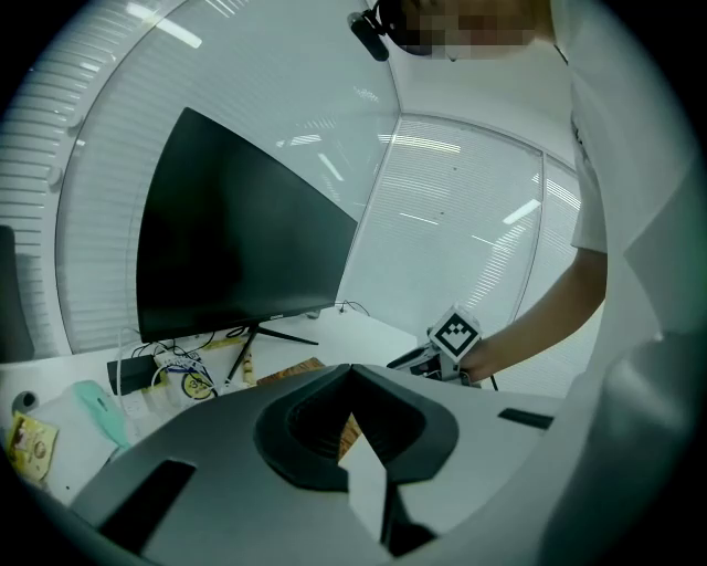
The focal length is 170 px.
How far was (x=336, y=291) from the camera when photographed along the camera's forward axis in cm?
69.3

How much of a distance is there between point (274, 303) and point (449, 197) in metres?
1.151

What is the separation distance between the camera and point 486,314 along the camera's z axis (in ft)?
2.865

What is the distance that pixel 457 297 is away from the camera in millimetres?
931

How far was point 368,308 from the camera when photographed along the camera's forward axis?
113.6 centimetres

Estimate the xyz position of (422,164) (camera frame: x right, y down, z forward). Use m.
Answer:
(0.493, -0.829, 0.971)

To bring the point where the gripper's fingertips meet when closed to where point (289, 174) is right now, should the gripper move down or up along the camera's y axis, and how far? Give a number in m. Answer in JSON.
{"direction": "up", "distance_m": 0.290}

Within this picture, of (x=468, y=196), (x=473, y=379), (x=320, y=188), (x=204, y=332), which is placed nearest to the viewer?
(x=473, y=379)

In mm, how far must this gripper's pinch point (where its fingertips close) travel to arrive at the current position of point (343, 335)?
624

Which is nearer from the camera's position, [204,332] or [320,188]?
[204,332]

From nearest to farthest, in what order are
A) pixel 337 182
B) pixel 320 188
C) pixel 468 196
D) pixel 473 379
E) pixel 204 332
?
pixel 473 379 < pixel 204 332 < pixel 320 188 < pixel 337 182 < pixel 468 196

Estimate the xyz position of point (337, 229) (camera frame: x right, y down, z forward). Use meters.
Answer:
(-0.049, -0.181, 0.549)

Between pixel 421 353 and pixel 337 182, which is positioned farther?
pixel 337 182

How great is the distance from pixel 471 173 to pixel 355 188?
805 mm

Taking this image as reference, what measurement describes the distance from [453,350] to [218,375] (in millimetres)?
461

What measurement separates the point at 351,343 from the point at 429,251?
73.2 cm

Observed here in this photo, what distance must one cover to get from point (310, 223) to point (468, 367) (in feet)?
1.570

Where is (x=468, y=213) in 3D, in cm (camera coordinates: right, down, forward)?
(74.0, -43.6, 88.7)

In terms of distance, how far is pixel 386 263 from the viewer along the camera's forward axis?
108.5 centimetres

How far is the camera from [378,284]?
1.107 metres

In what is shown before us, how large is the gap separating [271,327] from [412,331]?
848 millimetres

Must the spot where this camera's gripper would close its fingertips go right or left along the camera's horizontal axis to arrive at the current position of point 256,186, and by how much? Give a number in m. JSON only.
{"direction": "left", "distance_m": 0.187}

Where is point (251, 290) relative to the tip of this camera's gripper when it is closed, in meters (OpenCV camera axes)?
(-0.228, -0.037, 0.224)

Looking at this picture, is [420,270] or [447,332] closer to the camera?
[447,332]

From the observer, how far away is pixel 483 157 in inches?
32.30

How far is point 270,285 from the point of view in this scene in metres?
0.378

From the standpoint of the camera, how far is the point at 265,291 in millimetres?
370
